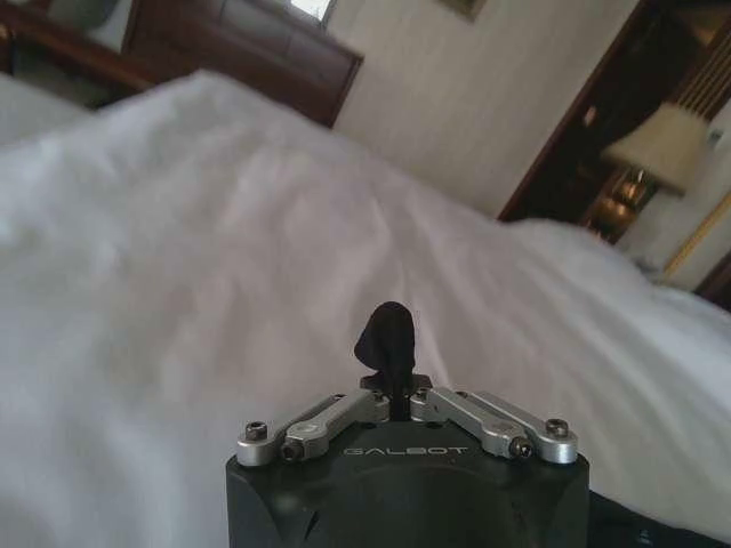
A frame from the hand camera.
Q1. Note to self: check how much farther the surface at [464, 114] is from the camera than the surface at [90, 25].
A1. 84 cm.

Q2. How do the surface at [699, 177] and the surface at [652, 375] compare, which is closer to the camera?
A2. The surface at [652, 375].

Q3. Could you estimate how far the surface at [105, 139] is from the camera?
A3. 52 cm.

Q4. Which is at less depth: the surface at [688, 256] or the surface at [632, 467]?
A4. The surface at [632, 467].

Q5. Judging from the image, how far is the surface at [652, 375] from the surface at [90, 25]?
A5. 292 cm.

